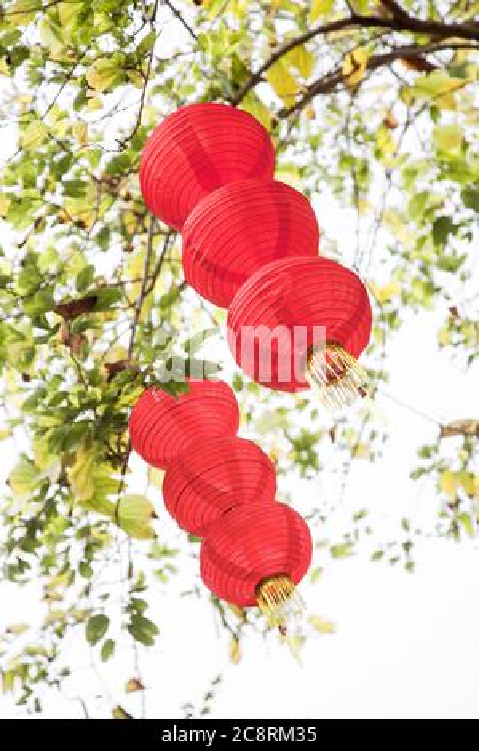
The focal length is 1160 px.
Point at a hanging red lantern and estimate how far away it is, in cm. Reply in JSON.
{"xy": [297, 329], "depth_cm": 230.7}
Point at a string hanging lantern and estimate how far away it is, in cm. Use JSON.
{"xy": [225, 496], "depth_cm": 263.7}
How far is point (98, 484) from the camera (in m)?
3.006
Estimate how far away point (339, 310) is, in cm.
232.2
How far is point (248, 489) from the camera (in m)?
2.656
